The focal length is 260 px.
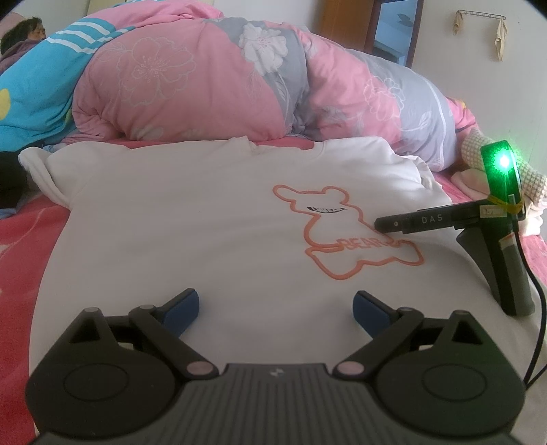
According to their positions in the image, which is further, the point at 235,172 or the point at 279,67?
the point at 279,67

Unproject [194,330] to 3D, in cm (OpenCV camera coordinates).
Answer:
(-4.2, 5.2, 12.2)

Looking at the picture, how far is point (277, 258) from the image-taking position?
186mm

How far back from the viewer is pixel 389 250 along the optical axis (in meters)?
0.225

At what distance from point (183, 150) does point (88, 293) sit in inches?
10.20

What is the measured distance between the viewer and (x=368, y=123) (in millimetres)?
487

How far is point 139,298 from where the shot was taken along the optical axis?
0.129 meters

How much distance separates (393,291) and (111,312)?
0.192 metres

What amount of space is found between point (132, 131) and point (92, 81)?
0.119m

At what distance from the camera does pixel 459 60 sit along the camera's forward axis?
1112mm

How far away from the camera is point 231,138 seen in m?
0.413

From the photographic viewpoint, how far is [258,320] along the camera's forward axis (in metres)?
0.137

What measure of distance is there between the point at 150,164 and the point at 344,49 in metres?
0.490

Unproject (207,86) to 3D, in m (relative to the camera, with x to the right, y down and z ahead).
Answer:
(-0.107, -0.231, 0.346)

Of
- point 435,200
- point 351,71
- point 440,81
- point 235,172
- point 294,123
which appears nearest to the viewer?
point 235,172

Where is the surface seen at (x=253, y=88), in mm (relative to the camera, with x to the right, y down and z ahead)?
(-38, -249, 389)

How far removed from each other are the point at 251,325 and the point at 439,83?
2.106m

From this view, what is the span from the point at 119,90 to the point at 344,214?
0.370 metres

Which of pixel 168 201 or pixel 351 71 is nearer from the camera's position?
pixel 168 201

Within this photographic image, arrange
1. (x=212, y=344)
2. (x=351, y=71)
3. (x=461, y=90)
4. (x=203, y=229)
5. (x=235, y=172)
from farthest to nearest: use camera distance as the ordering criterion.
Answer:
(x=461, y=90) → (x=351, y=71) → (x=235, y=172) → (x=203, y=229) → (x=212, y=344)

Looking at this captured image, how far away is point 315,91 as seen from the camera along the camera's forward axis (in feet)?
1.496

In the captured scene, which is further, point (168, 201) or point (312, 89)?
point (312, 89)

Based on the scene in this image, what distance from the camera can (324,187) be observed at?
330 mm
